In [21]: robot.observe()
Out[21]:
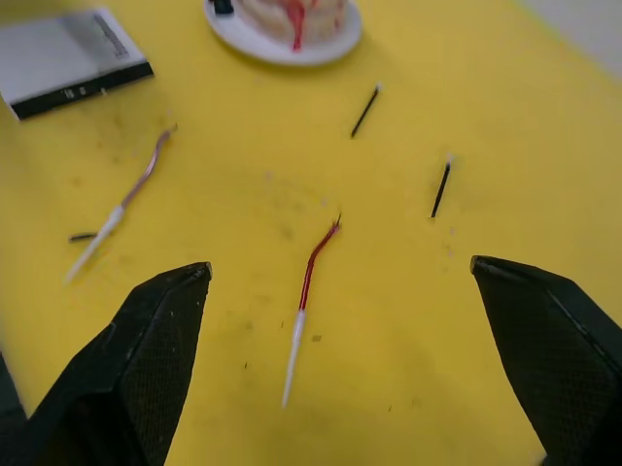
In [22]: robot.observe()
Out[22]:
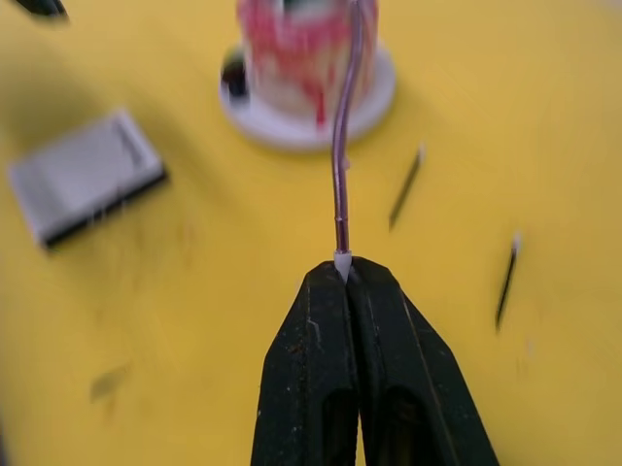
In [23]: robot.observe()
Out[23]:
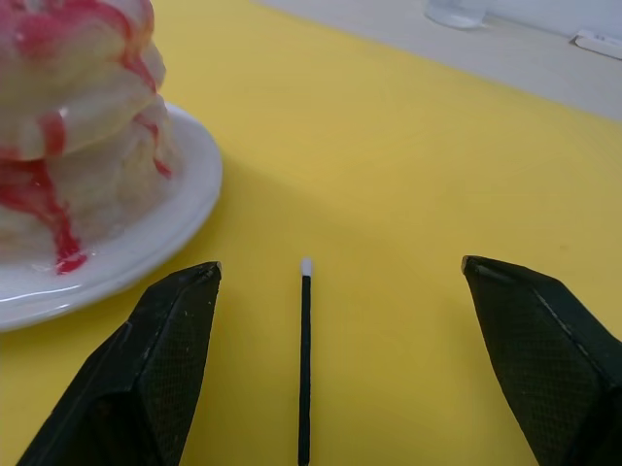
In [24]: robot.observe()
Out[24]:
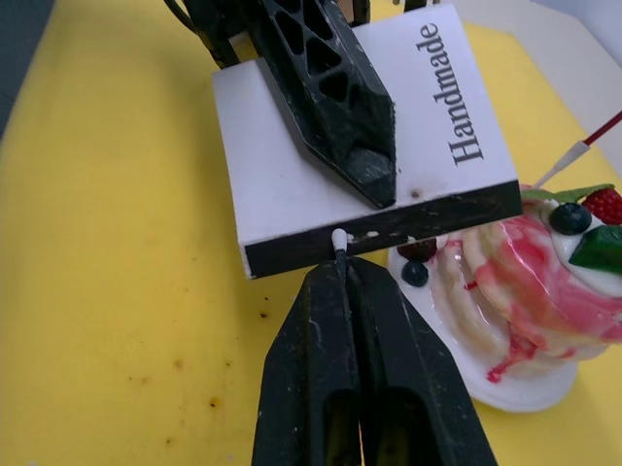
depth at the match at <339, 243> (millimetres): 105
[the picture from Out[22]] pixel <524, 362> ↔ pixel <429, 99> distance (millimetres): 177
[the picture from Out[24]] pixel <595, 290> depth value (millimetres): 148
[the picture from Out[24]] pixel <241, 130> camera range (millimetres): 115
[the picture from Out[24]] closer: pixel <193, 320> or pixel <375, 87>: pixel <375, 87>
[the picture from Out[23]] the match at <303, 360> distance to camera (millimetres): 100
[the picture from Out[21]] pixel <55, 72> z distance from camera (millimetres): 212
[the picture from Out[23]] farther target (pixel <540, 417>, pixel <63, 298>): pixel <63, 298>
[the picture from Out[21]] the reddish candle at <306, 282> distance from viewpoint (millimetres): 192
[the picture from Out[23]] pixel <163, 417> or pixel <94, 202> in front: pixel <163, 417>
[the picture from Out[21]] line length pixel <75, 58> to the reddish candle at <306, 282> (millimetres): 187
